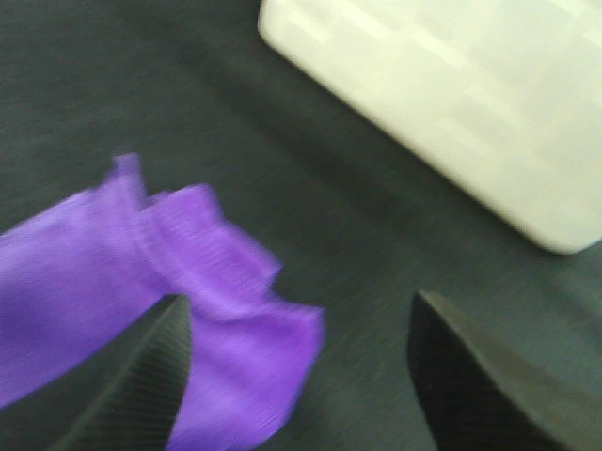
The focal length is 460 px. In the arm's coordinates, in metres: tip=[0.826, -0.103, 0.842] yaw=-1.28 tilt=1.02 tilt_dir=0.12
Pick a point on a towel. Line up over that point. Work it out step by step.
Towel: at (207, 282)
Going straight down, the gripper lands at: (230, 411)
Gap right in the image ≈ -0.016 m
Gap up in the image ≈ 0.058 m
Image right, in the arm's axes = (cos(yaw), sin(yaw)) = (cos(-1.28), sin(-1.28)) = (0.287, -0.958)
Image up, in the arm's axes = (-sin(yaw), cos(yaw)) = (0.958, 0.287)
Move = gap right × image right + gap up × image up = -0.016 × (0.287, -0.958) + 0.058 × (0.958, 0.287) = (0.051, 0.032) m
New position = tip + move = (0.826, -0.103) + (0.051, 0.032) = (0.877, -0.071) m
Distance to move = √(0.051² + 0.032²) = 0.060 m
Lined up before the move (within 0.02 m)? 0.060 ≥ 0.02, so no
